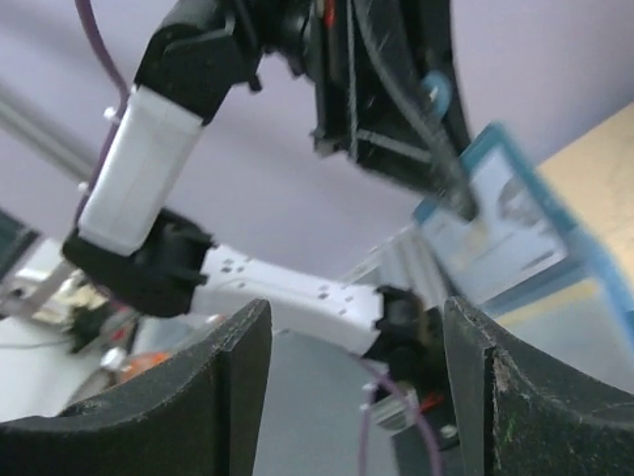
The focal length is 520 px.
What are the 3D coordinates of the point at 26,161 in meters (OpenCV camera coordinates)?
(-0.484, -0.127, 0.900)

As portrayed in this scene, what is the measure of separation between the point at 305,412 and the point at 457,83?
623mm

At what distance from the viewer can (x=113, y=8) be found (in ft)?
2.070

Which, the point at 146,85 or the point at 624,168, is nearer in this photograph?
the point at 146,85

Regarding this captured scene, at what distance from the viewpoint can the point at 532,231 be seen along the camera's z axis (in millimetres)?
221

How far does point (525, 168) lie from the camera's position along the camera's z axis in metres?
0.215

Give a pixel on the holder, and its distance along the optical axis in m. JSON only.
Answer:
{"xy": [524, 235], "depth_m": 0.225}

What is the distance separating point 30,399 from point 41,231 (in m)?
1.912

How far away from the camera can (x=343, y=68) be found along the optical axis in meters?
0.260

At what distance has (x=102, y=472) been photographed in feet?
0.178

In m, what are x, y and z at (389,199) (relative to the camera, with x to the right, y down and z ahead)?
(0.118, -0.061, 0.823)

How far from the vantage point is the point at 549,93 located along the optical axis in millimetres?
709

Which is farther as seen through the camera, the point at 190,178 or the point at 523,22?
the point at 190,178

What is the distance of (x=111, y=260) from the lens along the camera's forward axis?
0.477 m

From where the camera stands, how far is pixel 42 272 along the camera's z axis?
1.190 meters

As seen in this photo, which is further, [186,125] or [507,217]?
[186,125]

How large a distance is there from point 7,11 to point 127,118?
0.378m

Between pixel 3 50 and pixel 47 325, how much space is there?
48.60 inches
